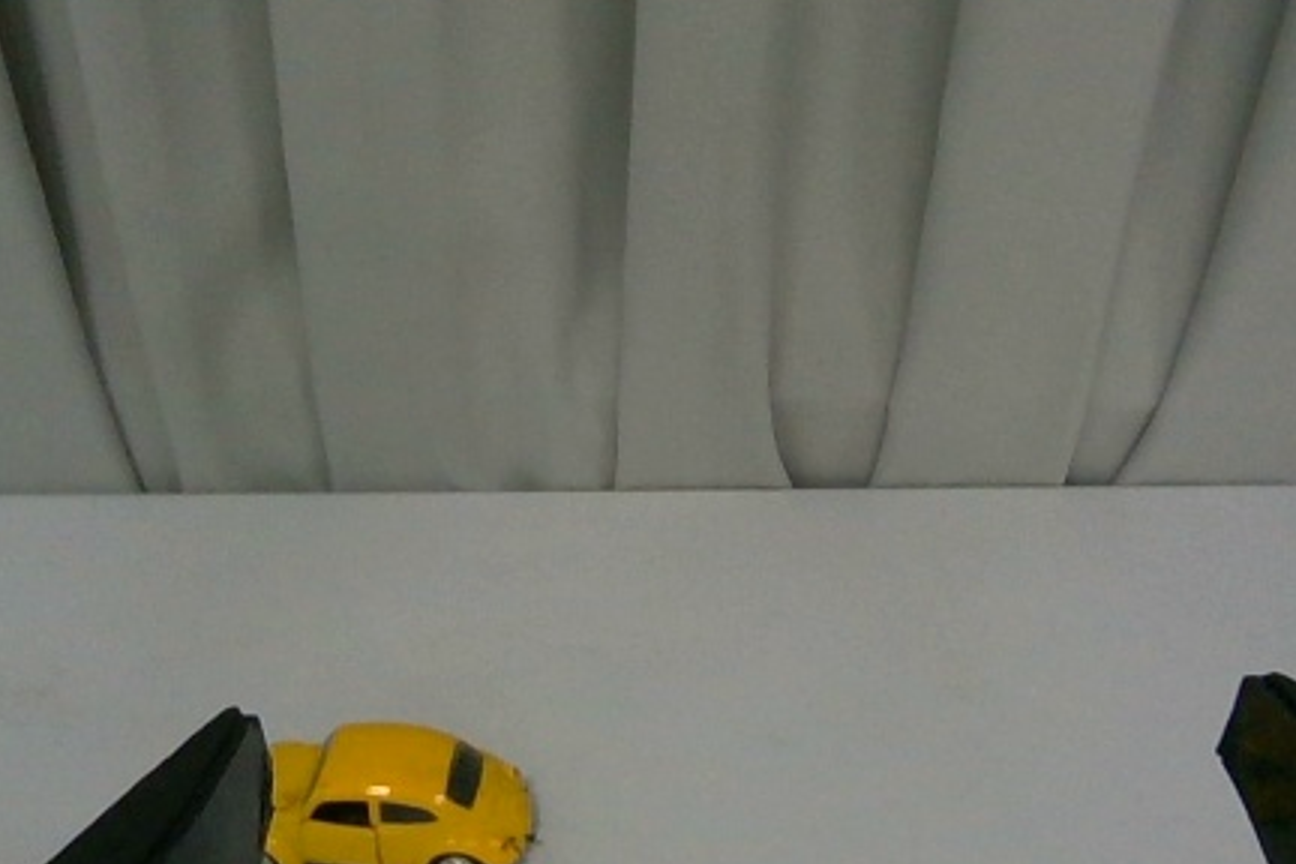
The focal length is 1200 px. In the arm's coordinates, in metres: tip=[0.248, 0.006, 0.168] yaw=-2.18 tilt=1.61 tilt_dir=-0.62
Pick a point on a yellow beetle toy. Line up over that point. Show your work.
Yellow beetle toy: pixel (400, 802)
Where the gripper would land: below the picture
Offset right in the picture ≈ -0.076 m
Offset up in the picture ≈ 0.208 m
Picture right, in the arm's axes = (cos(yaw), sin(yaw)) = (cos(-2.18), sin(-2.18)) = (-0.572, -0.820)
Picture up, in the arm's axes = (-sin(yaw), cos(yaw)) = (0.820, -0.572)
Move = offset right × picture right + offset up × picture up = -0.076 × (-0.572, -0.820) + 0.208 × (0.820, -0.572) = (0.214, -0.057) m
Goal = tip + move = (0.248, 0.006) + (0.214, -0.057) = (0.462, -0.051) m
Length of the move = √(0.214² + (-0.057)²) = 0.221 m
Lined up before the move (within 0.02 m)? 0.221 ≥ 0.02, so no
